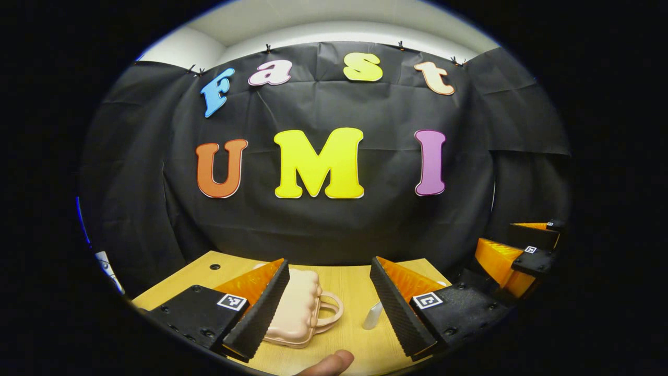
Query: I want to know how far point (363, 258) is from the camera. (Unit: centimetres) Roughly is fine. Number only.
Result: 58
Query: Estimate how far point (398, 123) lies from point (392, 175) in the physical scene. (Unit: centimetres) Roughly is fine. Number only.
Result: 22
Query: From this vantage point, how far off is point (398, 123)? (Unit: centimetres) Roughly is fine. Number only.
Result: 52
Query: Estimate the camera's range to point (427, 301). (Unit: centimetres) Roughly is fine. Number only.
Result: 5
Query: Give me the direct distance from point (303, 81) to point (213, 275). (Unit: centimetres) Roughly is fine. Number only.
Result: 94
